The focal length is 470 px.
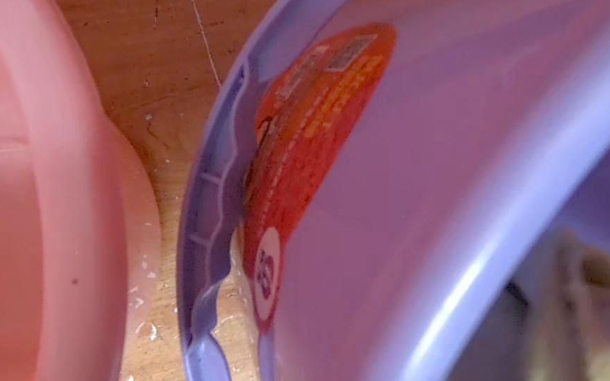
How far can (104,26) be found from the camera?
0.916ft

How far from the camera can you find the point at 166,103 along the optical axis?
0.28 m

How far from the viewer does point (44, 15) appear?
3.85 inches

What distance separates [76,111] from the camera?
0.10 m

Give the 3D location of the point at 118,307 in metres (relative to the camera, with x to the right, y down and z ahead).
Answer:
(-0.040, 0.023, 0.101)

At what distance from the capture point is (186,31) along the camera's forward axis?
0.931ft

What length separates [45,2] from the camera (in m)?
0.10

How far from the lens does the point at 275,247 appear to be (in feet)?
0.41

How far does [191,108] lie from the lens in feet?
0.92

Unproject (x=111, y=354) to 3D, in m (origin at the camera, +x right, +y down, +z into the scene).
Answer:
(-0.041, 0.032, 0.100)

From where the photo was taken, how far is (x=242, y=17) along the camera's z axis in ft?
0.94

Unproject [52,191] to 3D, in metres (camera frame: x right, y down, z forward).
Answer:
(-0.052, 0.000, 0.097)
